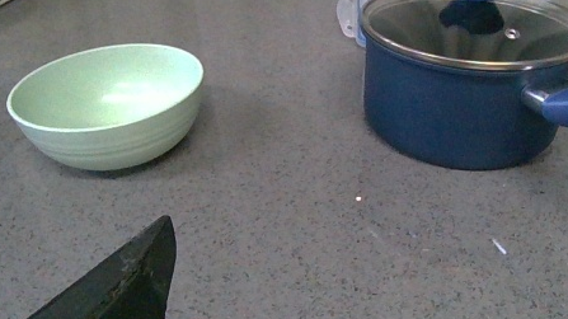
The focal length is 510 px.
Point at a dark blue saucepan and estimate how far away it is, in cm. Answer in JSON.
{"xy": [468, 90], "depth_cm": 33.2}
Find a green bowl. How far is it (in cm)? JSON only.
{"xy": [104, 107], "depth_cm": 42.2}
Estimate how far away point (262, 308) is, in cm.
26.9
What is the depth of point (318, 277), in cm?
28.6
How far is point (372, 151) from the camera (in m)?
0.393
